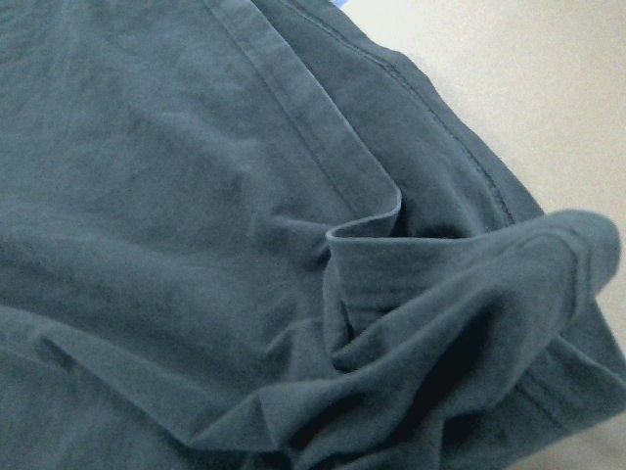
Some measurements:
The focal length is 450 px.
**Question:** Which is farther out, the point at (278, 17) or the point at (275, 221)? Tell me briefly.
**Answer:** That would be the point at (278, 17).

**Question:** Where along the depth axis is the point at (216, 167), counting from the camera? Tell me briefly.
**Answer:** About 23.0 cm.

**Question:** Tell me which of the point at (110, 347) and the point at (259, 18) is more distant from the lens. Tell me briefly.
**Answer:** I think the point at (259, 18).

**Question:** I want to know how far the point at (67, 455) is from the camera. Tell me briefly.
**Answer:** 19.7 cm, roughly.

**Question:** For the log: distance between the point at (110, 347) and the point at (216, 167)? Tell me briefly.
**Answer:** approx 9.8 cm

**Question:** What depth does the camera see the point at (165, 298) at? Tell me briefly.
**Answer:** Maybe 20.4 cm.

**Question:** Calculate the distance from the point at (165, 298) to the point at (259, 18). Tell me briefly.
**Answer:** Looks like 16.6 cm.

